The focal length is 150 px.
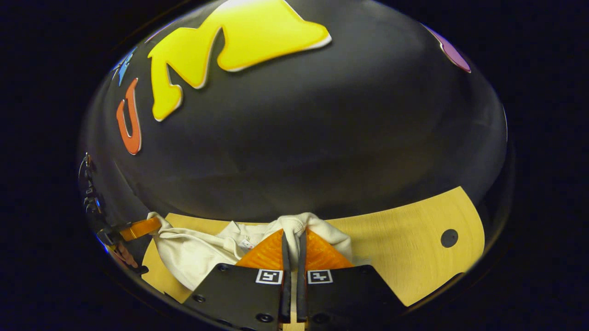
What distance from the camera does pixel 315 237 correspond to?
11.5cm

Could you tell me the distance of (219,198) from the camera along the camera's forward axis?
325mm

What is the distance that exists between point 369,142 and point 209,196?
380 millimetres

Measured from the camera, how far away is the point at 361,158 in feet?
0.68

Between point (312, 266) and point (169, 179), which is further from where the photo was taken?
point (169, 179)

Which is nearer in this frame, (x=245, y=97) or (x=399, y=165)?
(x=245, y=97)

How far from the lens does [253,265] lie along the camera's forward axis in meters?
0.07

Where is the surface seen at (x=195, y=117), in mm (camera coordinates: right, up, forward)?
(-168, 98, 193)

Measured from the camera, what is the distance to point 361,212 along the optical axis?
0.29m

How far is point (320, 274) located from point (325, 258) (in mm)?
23

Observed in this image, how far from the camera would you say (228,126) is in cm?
19.7

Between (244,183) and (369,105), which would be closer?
(369,105)

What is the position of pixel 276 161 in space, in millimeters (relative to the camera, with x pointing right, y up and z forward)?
(-30, 13, 229)

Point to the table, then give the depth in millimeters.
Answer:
[405,248], 183 millimeters

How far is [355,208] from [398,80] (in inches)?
10.93

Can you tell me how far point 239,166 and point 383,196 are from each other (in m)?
0.28

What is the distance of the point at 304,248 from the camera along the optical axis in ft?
0.32

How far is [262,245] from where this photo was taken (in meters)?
0.10
